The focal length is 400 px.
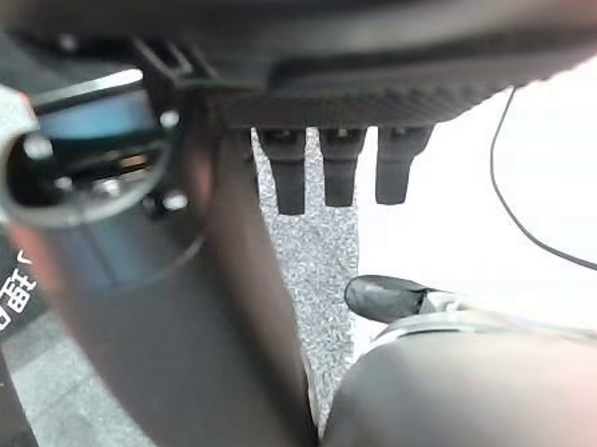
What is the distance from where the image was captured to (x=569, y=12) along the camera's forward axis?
0.045 metres

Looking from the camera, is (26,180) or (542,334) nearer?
(26,180)

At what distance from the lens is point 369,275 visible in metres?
0.578

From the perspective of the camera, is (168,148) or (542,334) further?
(542,334)

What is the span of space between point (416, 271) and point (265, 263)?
1.750ft

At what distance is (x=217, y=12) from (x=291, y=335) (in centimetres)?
5.1

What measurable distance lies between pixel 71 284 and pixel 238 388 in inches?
1.13

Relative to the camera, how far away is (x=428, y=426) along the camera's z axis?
72 mm

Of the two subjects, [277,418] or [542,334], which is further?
[542,334]

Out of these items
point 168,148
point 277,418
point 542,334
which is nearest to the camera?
point 168,148

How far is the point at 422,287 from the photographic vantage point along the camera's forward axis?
0.557m

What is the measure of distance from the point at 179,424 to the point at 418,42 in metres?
0.064

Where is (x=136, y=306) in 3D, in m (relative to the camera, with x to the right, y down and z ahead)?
(-0.020, 0.010, 0.050)

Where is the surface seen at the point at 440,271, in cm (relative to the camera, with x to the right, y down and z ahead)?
(19.9, 6.7, 55.9)

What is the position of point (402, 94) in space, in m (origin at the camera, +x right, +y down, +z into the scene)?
(0.016, -0.019, 0.061)

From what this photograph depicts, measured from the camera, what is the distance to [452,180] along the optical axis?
58.1 centimetres

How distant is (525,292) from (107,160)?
58.9cm

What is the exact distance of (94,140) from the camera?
0.163 feet

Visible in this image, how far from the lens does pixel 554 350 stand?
9.5cm

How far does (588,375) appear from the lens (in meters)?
0.072

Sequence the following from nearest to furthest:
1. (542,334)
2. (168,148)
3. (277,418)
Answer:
(168,148) → (277,418) → (542,334)

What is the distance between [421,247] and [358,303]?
12.1cm

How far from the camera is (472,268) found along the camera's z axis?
0.550 metres
